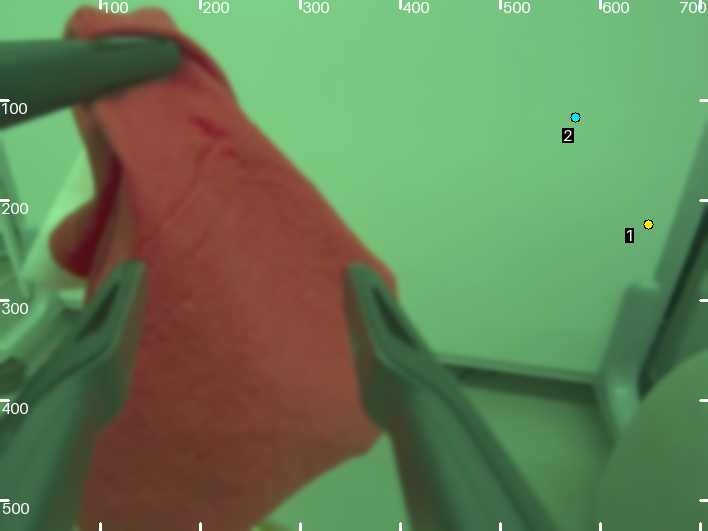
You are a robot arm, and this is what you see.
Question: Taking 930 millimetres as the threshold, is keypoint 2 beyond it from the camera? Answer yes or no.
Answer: no

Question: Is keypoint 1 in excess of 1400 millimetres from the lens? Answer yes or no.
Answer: no

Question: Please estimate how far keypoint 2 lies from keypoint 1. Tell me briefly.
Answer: As the crow flies, keypoint 2 to keypoint 1 is 165 millimetres.

